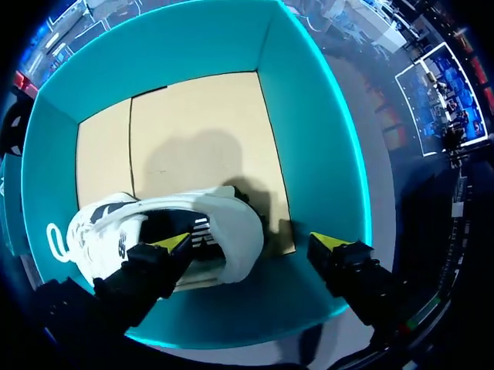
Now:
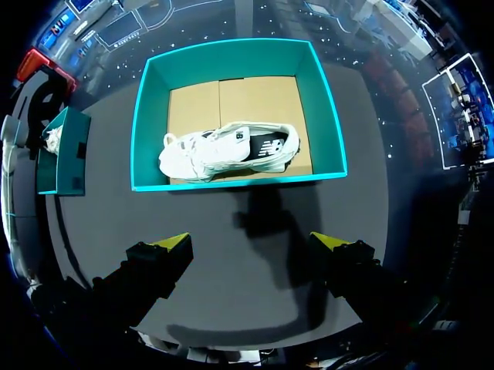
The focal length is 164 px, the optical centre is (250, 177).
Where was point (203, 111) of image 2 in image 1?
[110, 155]
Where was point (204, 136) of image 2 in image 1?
[93, 220]
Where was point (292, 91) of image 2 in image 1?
[253, 97]
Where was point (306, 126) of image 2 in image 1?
[280, 163]
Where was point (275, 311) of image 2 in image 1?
out of view
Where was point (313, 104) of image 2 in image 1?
[295, 123]
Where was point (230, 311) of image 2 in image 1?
out of view
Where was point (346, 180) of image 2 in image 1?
hidden
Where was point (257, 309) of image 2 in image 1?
out of view
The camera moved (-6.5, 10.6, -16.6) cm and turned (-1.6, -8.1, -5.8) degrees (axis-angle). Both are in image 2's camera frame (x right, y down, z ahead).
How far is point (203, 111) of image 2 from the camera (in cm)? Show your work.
In image 1: (110, 155)
Lens distortion: too large to triangulate
Depth by eye ~ 37.5 cm
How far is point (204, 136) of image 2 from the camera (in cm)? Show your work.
In image 1: (93, 220)
Lens distortion: too large to triangulate
Depth by eye ~ 29.7 cm
